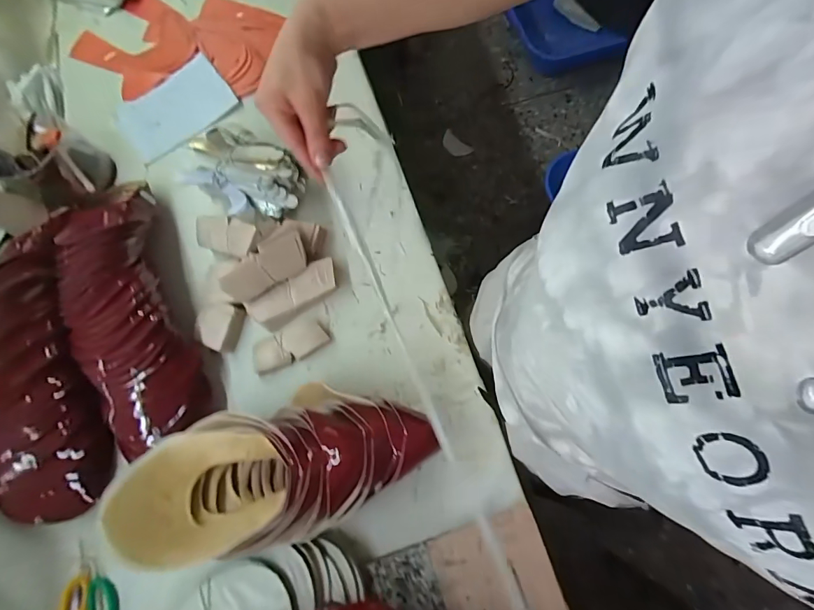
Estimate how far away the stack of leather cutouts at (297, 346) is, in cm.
66.5
